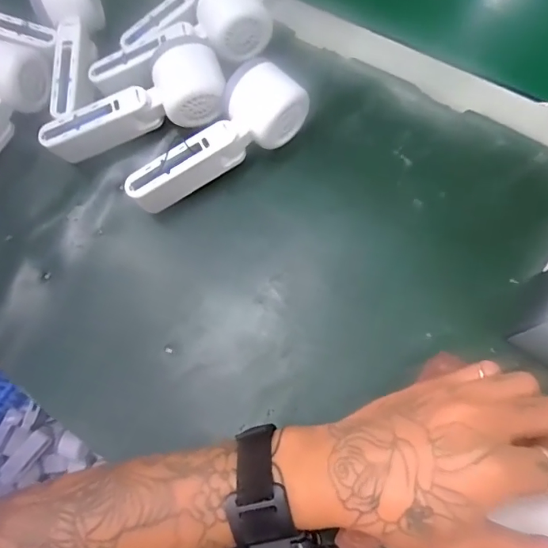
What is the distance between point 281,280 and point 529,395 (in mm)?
195

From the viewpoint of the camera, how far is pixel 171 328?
1.230ft

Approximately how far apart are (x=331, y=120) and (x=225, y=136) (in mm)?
101

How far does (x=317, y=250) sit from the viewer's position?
15.23 inches

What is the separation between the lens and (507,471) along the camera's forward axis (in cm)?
22.5

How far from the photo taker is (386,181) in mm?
396

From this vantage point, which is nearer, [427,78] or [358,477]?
[358,477]

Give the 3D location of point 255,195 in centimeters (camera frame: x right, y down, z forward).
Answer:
(-1.6, -6.9, 40.6)

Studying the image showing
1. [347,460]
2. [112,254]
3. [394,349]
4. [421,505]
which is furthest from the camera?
[112,254]

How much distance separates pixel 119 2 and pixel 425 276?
615 mm

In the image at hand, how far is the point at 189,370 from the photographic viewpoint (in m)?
0.364

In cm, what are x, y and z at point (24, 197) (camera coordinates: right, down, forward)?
(-22.9, -7.1, 42.5)

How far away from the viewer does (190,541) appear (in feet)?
0.861

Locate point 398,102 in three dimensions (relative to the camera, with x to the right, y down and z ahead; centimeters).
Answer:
(11.0, -15.1, 41.0)

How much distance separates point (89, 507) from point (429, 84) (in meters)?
0.417

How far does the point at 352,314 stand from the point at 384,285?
0.035 meters

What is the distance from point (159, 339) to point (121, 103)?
199mm

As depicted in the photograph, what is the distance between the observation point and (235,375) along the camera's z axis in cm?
36.2

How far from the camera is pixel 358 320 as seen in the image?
1.192ft

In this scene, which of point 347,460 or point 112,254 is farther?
point 112,254

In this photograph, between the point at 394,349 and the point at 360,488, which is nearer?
the point at 360,488

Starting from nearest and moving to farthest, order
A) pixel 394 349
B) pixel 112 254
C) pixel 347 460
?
pixel 347 460, pixel 394 349, pixel 112 254

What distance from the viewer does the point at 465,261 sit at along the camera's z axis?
0.373 metres
